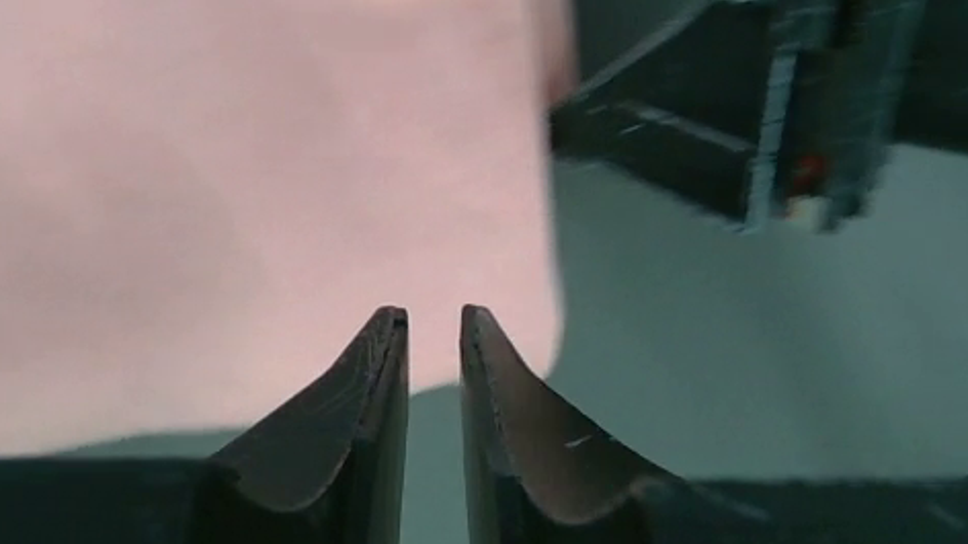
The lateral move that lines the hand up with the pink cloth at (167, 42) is 7.1 centimetres to the left.
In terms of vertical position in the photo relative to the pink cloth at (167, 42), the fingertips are further down.
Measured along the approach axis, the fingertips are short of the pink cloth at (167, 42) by 9.1 centimetres.
